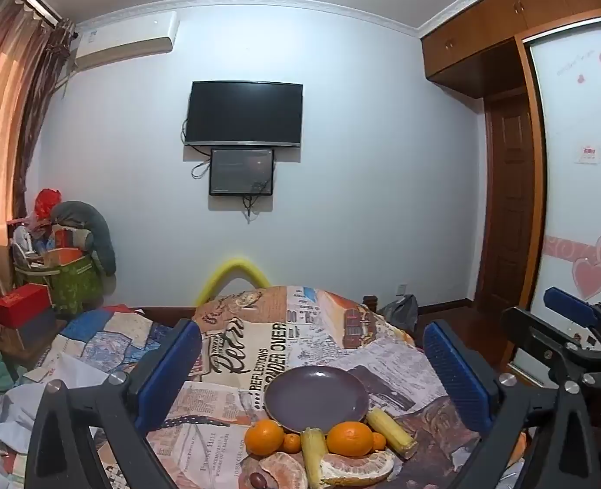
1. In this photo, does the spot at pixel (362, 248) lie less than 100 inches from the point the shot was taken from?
Yep.
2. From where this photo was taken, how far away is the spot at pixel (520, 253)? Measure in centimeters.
161.5
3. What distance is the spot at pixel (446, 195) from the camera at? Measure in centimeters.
198.0
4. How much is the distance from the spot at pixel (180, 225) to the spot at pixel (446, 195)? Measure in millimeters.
2047
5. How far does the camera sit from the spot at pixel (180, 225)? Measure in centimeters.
159.2
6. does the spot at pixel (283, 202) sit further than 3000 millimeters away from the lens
Nope.
